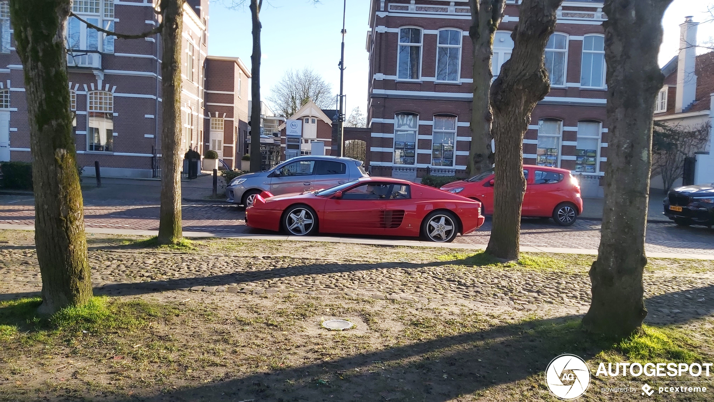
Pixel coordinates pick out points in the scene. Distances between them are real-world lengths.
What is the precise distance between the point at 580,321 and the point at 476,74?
13.8 meters

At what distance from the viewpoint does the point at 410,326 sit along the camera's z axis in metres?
5.07

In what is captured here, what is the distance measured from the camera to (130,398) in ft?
11.6

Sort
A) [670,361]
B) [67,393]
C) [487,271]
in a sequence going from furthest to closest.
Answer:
[487,271] > [670,361] > [67,393]

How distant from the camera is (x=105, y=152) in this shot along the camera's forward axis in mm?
25422

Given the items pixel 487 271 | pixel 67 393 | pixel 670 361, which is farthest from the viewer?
pixel 487 271

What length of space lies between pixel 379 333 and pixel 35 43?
3966 millimetres

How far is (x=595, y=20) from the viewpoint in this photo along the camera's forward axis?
90.5ft

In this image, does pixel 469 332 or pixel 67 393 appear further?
pixel 469 332

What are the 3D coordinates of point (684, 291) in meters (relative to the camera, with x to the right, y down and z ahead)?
(4.34, 1.19, 6.96)

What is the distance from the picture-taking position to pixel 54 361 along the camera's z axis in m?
4.07

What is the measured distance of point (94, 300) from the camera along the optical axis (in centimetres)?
507

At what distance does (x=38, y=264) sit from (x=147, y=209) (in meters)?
8.09

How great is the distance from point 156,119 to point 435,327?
78.2 feet

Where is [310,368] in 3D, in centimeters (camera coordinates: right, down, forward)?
(-36, 130, 408)

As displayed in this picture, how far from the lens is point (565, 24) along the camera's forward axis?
2780 centimetres

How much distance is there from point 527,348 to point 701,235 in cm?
1297

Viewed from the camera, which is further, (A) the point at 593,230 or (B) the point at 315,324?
(A) the point at 593,230

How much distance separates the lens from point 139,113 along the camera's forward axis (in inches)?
1001

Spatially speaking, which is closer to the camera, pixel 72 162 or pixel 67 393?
pixel 67 393

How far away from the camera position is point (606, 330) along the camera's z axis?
456 cm

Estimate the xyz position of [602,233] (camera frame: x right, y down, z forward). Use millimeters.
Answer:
(2197, 292, 4699)

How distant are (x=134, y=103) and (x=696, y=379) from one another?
25885 mm
